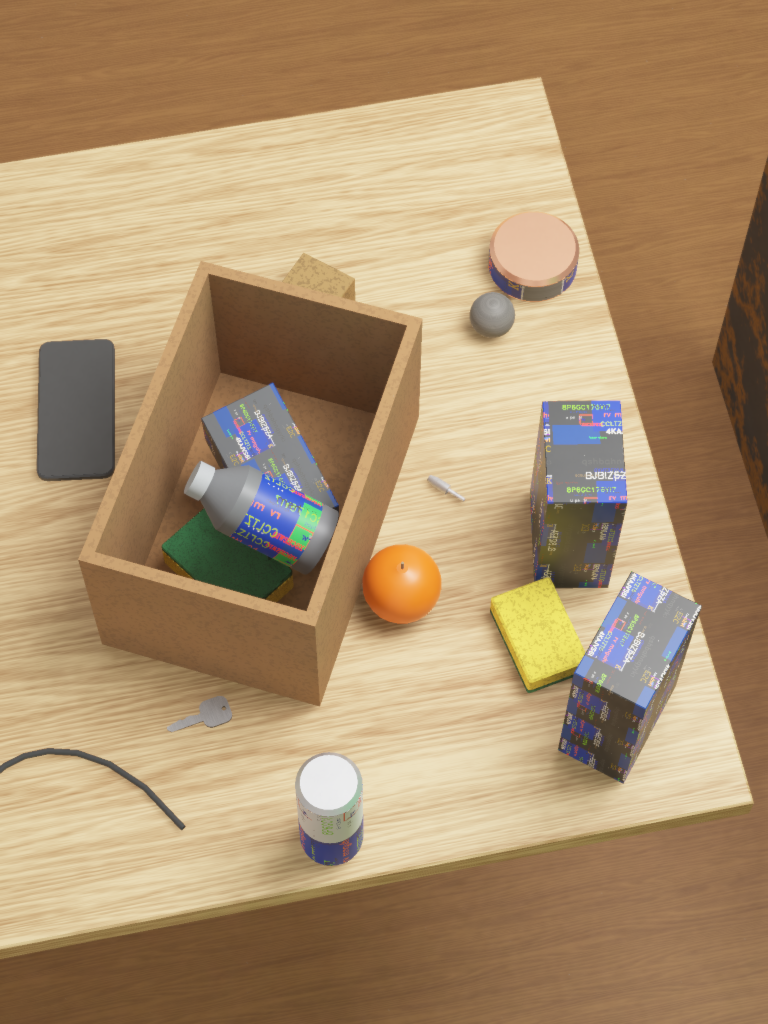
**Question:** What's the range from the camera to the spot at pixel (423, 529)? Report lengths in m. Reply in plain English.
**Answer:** Looks like 1.93m.

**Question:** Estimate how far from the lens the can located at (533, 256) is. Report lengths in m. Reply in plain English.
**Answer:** Around 2.02m.

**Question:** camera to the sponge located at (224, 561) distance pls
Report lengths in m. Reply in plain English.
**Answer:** Around 1.88m.

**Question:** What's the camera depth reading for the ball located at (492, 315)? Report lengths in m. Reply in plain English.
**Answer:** Estimated at 1.99m.

